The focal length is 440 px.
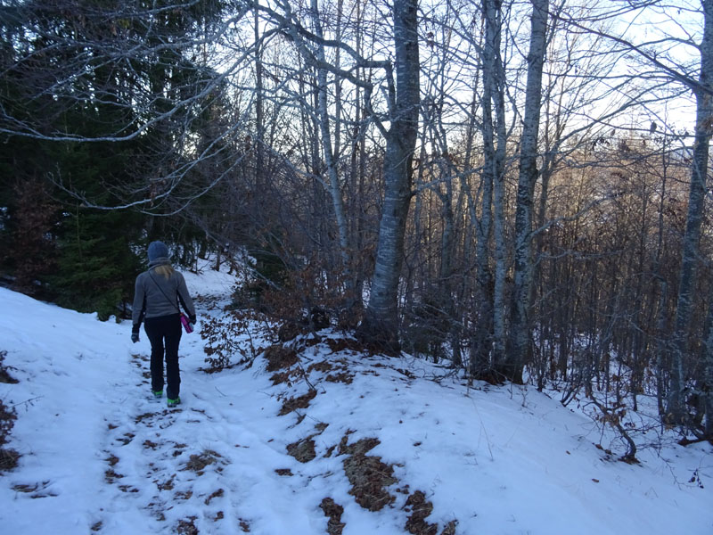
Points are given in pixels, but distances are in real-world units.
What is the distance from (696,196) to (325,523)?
843cm

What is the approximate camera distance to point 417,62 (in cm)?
683

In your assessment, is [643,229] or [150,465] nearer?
[150,465]

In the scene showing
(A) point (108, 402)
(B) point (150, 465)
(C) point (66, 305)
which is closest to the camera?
(B) point (150, 465)

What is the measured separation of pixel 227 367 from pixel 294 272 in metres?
2.11

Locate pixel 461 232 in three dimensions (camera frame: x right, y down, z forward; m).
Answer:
(3.58, -1.20, 15.16)

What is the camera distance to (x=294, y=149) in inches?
500

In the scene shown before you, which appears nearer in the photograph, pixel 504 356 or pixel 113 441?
pixel 113 441

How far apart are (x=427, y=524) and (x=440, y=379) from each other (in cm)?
331

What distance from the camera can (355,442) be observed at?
416 centimetres

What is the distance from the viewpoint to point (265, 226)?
8.63 m

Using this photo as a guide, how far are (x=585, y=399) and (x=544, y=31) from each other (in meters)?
7.71

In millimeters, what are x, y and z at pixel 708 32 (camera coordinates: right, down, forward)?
(4615, -3075, 5812)

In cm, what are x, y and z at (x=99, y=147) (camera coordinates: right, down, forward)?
(-781, -364, 1348)

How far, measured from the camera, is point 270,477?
12.6 feet

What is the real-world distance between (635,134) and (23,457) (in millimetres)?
7925

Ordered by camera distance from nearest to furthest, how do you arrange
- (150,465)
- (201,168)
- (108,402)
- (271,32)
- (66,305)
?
(150,465)
(108,402)
(271,32)
(66,305)
(201,168)

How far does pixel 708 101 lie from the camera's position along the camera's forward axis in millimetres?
5961

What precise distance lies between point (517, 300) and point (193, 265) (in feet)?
66.1

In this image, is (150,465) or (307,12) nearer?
(150,465)

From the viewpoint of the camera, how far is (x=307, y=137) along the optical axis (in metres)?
13.6

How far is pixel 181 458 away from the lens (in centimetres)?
403

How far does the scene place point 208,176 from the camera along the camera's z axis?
13.6m
